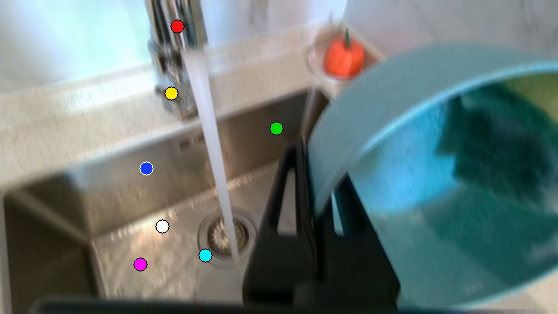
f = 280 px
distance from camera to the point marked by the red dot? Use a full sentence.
The point marked by the red dot is at a depth of 17.9 cm.
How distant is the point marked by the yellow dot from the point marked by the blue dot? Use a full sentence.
The point marked by the blue dot and the point marked by the yellow dot are 18.3 cm apart.
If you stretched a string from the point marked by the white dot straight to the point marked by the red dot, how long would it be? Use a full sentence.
The segment joining the point marked by the white dot and the point marked by the red dot has a length of 46.6 cm.
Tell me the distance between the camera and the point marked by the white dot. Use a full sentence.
The depth of the point marked by the white dot is 55.8 cm.
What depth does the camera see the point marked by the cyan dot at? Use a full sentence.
The depth at the point marked by the cyan dot is 53.9 cm.
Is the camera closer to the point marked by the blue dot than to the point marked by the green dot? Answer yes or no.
Yes
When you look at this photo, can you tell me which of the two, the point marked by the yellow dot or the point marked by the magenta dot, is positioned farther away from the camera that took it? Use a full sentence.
Of the point marked by the yellow dot and the point marked by the magenta dot, the more distant from the viewpoint is the point marked by the magenta dot.
